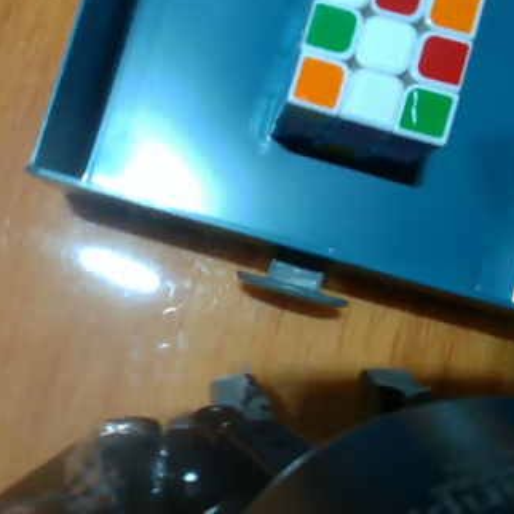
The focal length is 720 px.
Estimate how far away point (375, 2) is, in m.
0.243
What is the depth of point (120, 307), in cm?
29.1
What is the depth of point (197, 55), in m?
0.303
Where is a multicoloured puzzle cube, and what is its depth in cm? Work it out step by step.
Pixel: (390, 34)
Edge pixels: (302, 43), (462, 85)
Size in pixels = sqrt((462 - 302)^2 + (85 - 43)^2) = 165 px
Physical size ≈ 5.5 cm
Distance from the camera = focal length * physical size / size in pixels = 720 * 5.5 / 165 = 24.0 cm
